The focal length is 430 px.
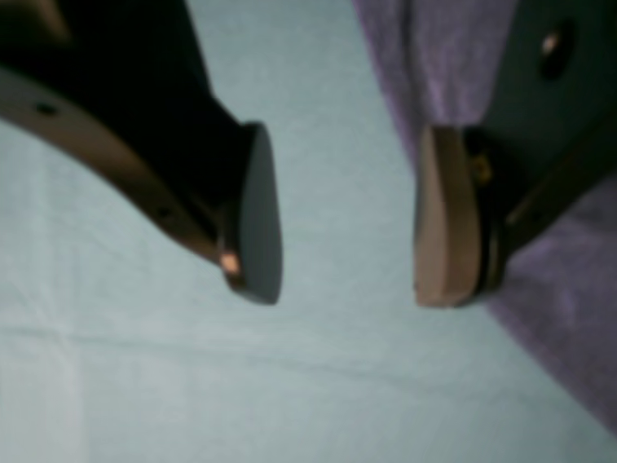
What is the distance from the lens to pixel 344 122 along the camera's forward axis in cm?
20.5

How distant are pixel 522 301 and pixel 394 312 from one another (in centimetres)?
6.0

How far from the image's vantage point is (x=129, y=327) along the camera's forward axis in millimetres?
268

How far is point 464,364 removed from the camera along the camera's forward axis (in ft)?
0.68

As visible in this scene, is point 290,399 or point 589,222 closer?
point 589,222

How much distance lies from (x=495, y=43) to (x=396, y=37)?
0.137 feet

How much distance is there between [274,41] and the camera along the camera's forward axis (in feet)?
0.68

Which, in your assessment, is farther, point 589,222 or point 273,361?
point 273,361

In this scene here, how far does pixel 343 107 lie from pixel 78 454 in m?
0.28

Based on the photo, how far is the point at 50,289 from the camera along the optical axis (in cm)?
28.0

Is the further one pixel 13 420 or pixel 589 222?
pixel 13 420

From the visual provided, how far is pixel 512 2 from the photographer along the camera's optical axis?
171 mm

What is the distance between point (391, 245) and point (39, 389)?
25.0cm

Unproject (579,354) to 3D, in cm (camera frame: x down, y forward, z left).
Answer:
(5.6, 18.5, -12.1)

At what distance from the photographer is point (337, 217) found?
214mm

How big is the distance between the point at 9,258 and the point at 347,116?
0.740ft

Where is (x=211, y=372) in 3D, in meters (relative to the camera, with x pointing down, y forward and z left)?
(0.082, 0.256, 0.056)

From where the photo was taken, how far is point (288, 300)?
0.761ft

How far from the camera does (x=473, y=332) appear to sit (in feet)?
0.66

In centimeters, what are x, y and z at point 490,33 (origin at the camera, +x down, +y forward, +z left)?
(-8.2, 17.6, -7.5)

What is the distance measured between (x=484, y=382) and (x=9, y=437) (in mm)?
316
